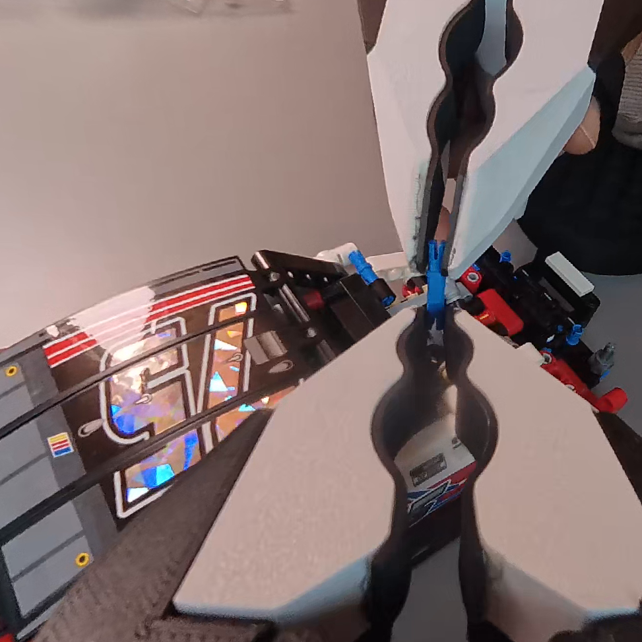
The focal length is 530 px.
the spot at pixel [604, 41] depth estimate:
13.1 cm
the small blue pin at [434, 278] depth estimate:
13.2 cm
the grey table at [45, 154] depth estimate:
31.7 cm
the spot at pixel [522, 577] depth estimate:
6.1 cm
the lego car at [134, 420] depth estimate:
14.4 cm
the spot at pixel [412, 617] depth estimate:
16.9 cm
